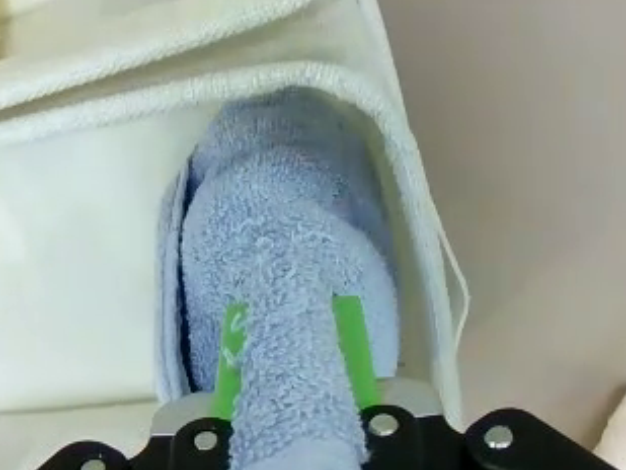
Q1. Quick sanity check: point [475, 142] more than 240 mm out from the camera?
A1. yes

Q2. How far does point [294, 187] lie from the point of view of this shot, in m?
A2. It's 0.175 m away.

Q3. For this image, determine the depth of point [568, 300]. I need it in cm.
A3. It's about 37.5 cm away.

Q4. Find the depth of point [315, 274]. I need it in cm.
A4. It's roughly 15.3 cm from the lens.

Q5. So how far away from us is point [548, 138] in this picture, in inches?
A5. I'd estimate 13.0 in.

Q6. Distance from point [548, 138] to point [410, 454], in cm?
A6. Roughly 25.6 cm.

